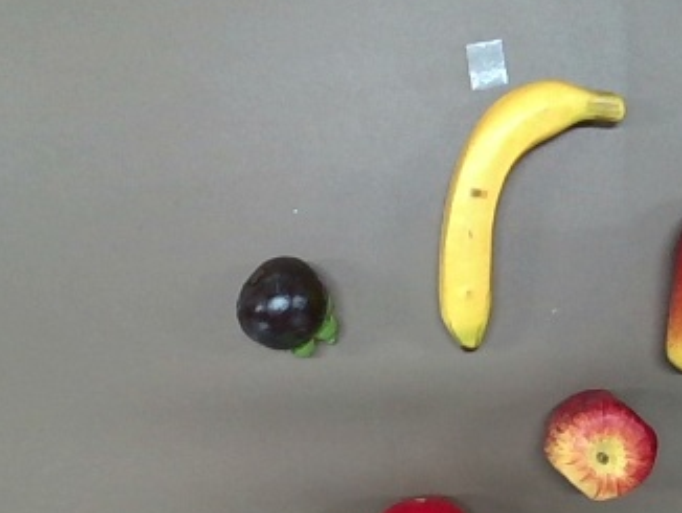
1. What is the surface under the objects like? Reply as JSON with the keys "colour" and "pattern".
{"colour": "grey", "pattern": "plain"}
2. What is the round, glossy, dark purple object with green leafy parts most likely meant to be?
An eggplant (or mangosteen)
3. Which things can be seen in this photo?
There is a banana, a round dark purple fruit or vegetable with green leafy parts, a red and yellow apple, a small piece of clear tape or plastic, and two partly visible reddish objects at the edges.
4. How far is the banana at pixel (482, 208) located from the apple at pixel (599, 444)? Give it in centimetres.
16.9
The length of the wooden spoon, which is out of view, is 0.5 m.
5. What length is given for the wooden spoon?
0.5 m
